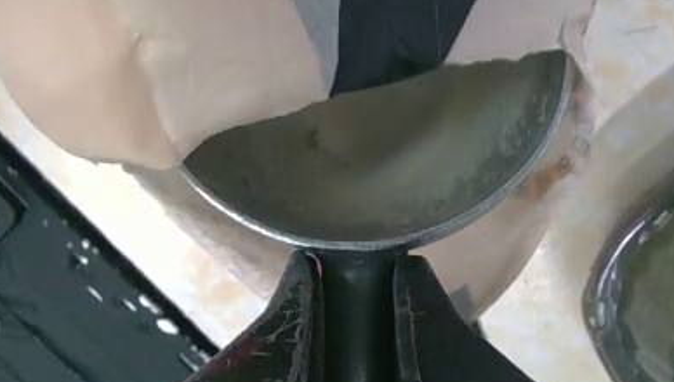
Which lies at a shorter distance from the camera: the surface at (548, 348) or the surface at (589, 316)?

The surface at (589, 316).

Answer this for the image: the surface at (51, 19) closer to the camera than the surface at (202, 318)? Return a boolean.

True

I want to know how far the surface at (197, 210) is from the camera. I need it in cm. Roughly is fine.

14 cm.

